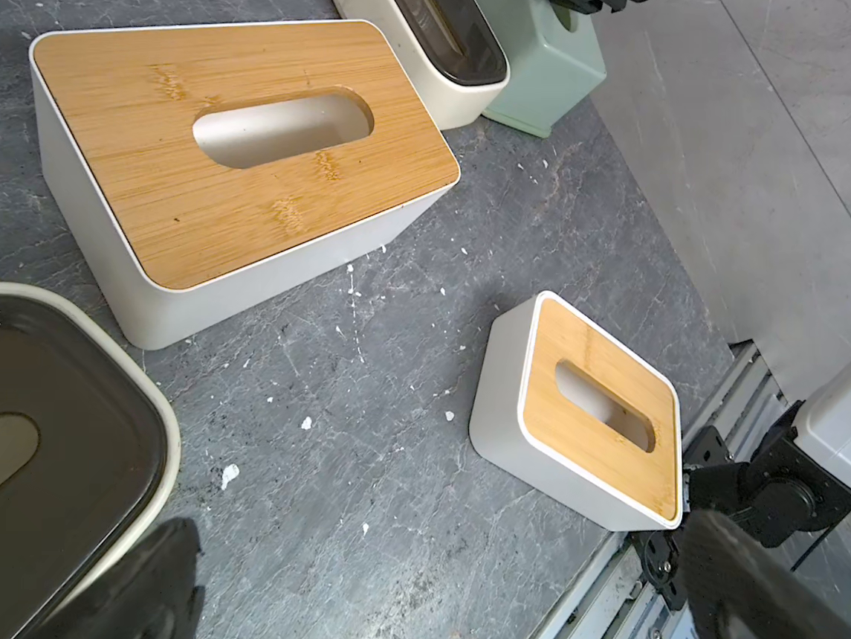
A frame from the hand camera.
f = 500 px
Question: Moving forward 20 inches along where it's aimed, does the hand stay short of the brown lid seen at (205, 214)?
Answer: no

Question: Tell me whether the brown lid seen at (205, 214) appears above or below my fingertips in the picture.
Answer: above

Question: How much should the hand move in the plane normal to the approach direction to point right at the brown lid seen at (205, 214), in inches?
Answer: 4.4 to the left and 0.1 up

